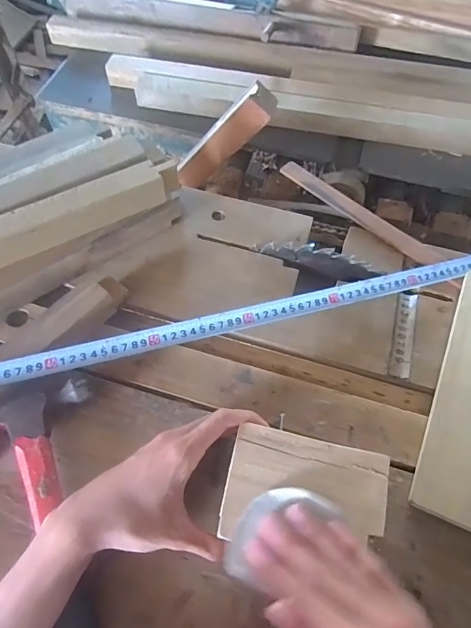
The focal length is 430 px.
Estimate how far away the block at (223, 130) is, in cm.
59.9
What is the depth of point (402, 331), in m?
0.475
